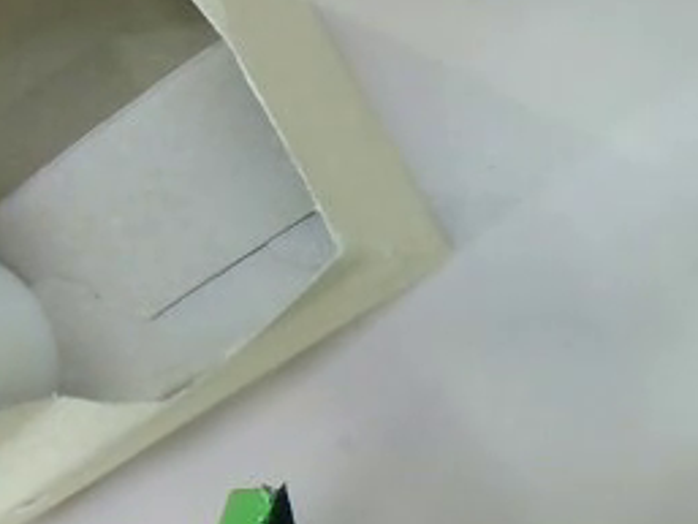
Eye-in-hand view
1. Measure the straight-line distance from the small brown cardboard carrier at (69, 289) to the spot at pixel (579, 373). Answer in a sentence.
Going straight from the small brown cardboard carrier at (69, 289) to the spot at pixel (579, 373) covers 14.6 cm.
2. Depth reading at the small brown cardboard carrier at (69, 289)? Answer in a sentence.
From where the picture was taken, the small brown cardboard carrier at (69, 289) is about 28.0 cm away.
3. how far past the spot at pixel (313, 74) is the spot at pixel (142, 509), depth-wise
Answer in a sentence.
Behind the spot at pixel (313, 74), at a greater camera distance, sits the spot at pixel (142, 509), by 5.6 cm.
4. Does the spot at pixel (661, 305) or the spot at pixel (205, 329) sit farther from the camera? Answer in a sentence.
Seen from the camera, of the spot at pixel (661, 305) and the spot at pixel (205, 329) the further one is the spot at pixel (205, 329).
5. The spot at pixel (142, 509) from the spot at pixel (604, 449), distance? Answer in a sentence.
The distance from the spot at pixel (142, 509) to the spot at pixel (604, 449) is 13.0 cm.
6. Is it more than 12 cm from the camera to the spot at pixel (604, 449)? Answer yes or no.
yes
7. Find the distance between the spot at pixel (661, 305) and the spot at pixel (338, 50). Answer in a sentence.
The estimated distance from the spot at pixel (338, 50) to the spot at pixel (661, 305) is 10.6 cm.
